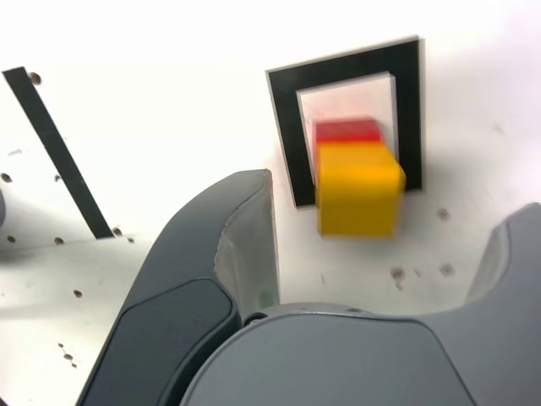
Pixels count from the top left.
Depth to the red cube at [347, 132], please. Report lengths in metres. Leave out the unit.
0.203

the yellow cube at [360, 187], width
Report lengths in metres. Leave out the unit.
0.042

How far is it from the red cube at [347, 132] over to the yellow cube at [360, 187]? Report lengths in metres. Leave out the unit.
0.053

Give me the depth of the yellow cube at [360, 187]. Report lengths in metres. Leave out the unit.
0.164

